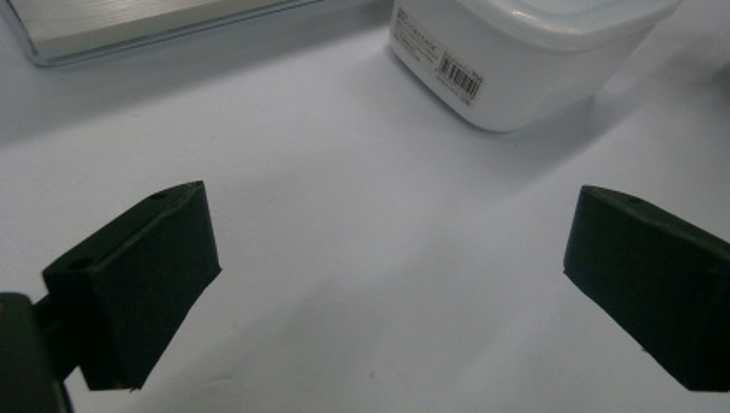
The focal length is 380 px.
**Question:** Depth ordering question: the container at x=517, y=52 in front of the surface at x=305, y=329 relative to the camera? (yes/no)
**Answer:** No

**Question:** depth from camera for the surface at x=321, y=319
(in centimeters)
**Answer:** Approximately 13.3 centimeters.

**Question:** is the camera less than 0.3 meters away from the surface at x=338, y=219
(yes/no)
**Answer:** Yes

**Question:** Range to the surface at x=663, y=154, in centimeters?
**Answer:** Its depth is about 21.4 centimeters.

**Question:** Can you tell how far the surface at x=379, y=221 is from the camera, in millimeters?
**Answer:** I'd estimate 160 millimeters.

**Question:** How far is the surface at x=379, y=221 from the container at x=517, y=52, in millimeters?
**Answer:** 92 millimeters

